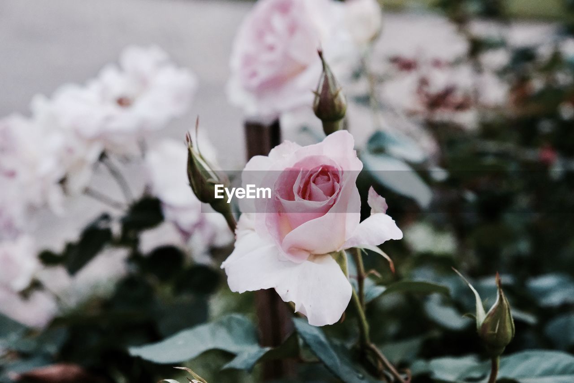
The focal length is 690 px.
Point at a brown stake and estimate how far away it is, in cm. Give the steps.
Position in the image: (270, 299)
Edges: (260, 125), (276, 378)
Span in the image = √((276 - 260)² + (378 - 125)²) = 254 px
Real span ≈ 17.4 cm
Depth = focal length × real span / span in the image = 690 × 17.4 / 254 = 47.3 cm
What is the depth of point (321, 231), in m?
0.27
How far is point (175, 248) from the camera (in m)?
0.52
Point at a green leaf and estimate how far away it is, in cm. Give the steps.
Position in the image: (206, 340)
Edges: (129, 350), (256, 337)
Span in the image = √((256 - 129)² + (350 - 337)²) = 128 px
Real span ≈ 6.2 cm
Depth = focal length × real span / span in the image = 690 × 6.2 / 128 = 33.4 cm
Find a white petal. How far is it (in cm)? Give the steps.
Position in the image: (289, 278)
Edges: (229, 255), (348, 302)
Span in the image = √((348 - 229)² + (302 - 255)²) = 128 px
Real span ≈ 4.9 cm
Depth = focal length × real span / span in the image = 690 × 4.9 / 128 = 26.4 cm
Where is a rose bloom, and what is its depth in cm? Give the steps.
Position in the image: (306, 225)
Edges: (285, 299), (332, 134)
Span in the image = √((332 - 285)² + (299 - 134)²) = 172 px
Real span ≈ 6.7 cm
Depth = focal length × real span / span in the image = 690 × 6.7 / 172 = 26.9 cm
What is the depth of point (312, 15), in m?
0.40
